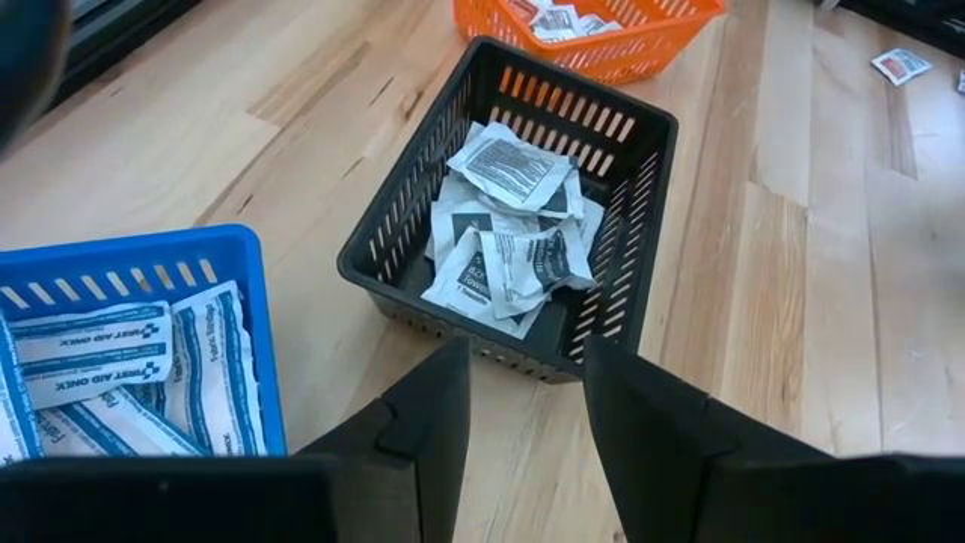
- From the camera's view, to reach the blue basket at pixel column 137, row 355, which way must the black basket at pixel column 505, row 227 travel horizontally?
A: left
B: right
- A: left
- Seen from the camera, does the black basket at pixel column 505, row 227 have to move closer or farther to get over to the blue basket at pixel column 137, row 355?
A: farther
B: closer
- B: closer
